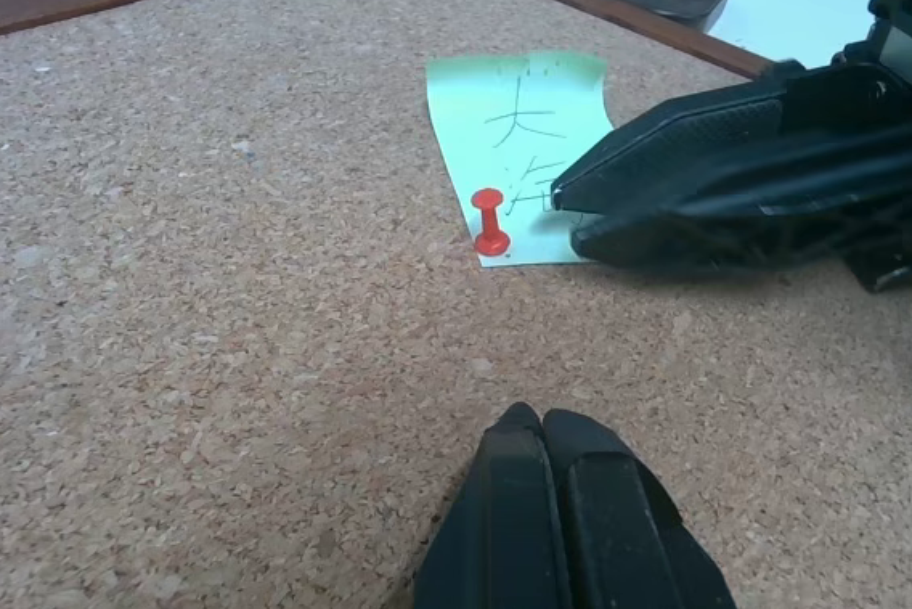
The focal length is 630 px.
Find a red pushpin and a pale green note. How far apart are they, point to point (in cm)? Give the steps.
Red pushpin: pixel (493, 241), depth ≈ 13.9 cm
Pale green note: pixel (514, 118), depth ≈ 17.6 cm
Offset across the image ≈ 4.4 cm
Depth offset = 17.6 - 13.9 = 3.7 cm
Total distance = √(offset across the image² + depth offset²) = √(4.4² + 3.7²) = 5.7 cm
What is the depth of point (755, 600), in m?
0.096
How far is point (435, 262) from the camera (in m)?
0.133
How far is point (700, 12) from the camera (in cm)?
25.9
